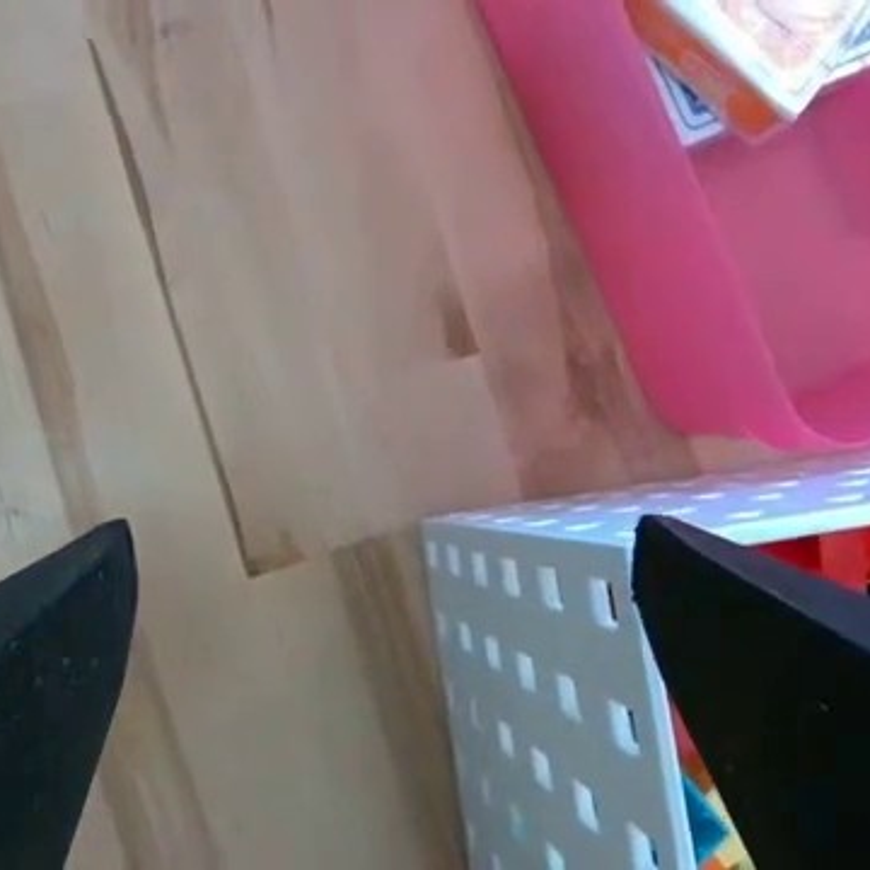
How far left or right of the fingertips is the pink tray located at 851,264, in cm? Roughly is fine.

right 17cm

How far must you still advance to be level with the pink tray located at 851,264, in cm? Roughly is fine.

17cm

